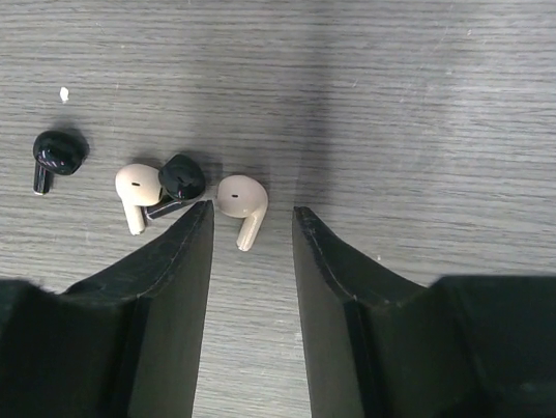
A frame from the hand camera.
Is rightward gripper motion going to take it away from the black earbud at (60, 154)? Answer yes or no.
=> Yes.
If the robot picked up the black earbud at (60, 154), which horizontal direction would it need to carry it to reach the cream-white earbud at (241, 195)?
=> Right.
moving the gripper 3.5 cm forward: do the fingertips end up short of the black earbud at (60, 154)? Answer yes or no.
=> No.
